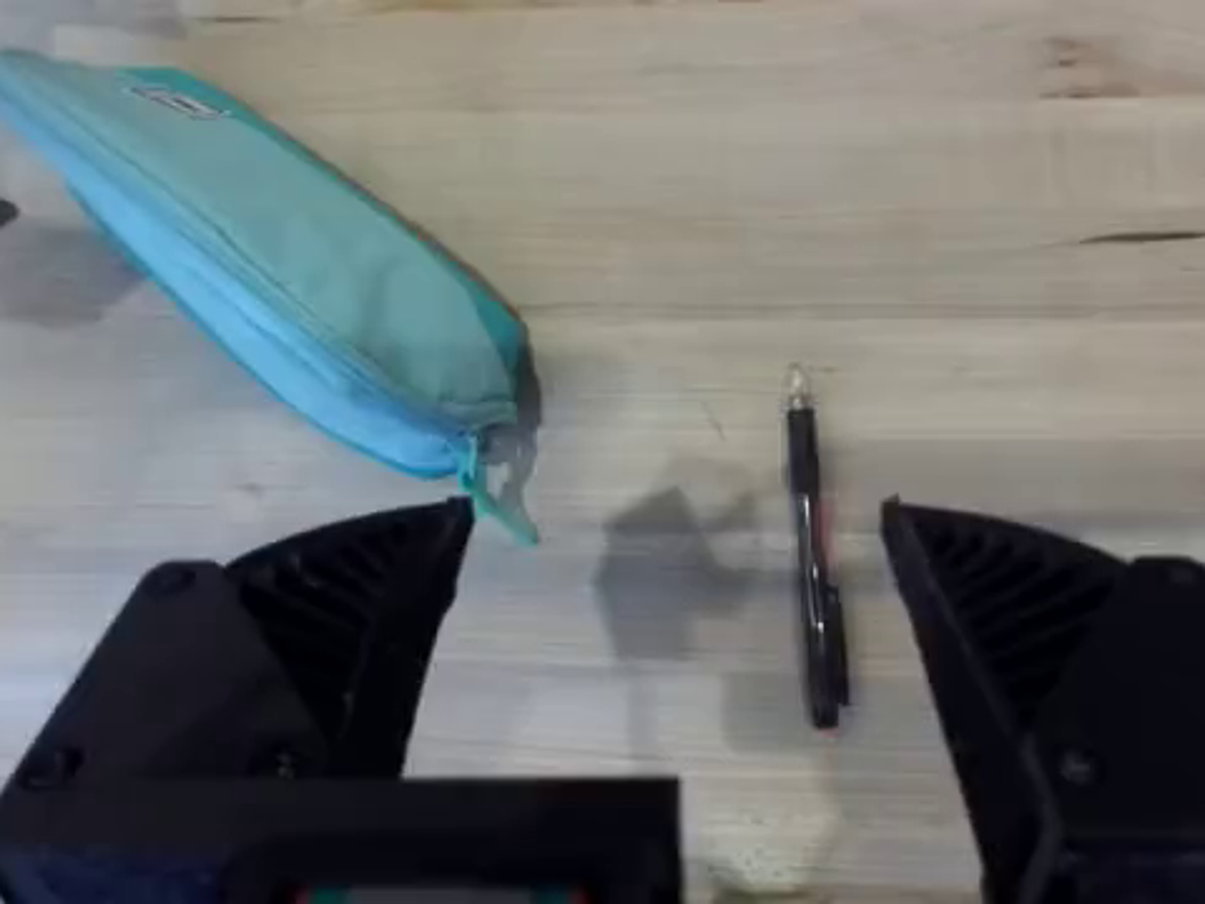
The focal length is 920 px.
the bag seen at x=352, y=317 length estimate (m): 0.223
